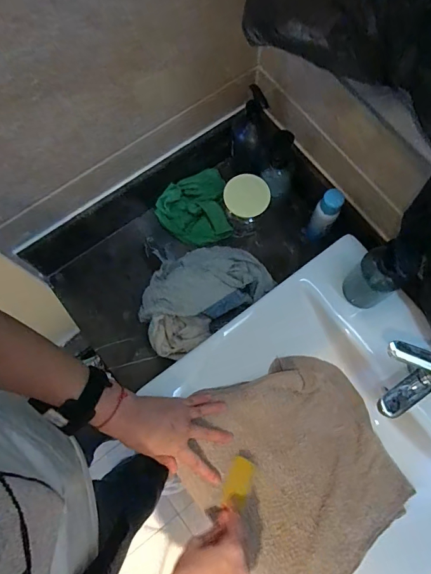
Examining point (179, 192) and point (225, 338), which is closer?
point (225, 338)

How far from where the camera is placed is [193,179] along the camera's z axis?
80.5 cm

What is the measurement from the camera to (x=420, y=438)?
1.911 ft

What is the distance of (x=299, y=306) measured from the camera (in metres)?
0.620

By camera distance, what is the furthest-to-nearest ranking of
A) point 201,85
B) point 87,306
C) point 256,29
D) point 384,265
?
point 87,306 → point 201,85 → point 384,265 → point 256,29

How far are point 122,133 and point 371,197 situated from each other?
1.393ft

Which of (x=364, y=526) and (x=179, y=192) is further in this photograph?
(x=179, y=192)

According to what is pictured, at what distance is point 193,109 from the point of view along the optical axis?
68.9cm

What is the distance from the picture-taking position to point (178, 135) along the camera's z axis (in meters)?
0.712

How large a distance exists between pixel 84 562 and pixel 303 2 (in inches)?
24.03

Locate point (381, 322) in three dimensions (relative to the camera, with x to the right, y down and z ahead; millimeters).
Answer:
(267, 59, 602)

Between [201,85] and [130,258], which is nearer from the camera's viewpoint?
[201,85]

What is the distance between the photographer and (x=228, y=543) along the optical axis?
0.410 metres

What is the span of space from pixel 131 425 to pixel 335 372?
35.9 centimetres

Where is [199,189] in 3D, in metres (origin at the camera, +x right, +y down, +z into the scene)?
(-0.028, -0.191, 0.793)

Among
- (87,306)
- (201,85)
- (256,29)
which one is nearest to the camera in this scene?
(256,29)

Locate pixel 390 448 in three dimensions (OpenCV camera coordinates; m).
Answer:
(0.289, 0.267, 0.603)

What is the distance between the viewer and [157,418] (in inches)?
19.23

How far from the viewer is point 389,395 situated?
1.651ft

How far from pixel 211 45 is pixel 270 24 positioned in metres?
0.241

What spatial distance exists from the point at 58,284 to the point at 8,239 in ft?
0.517

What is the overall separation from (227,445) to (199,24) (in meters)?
0.599

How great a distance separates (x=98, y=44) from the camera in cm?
48.9
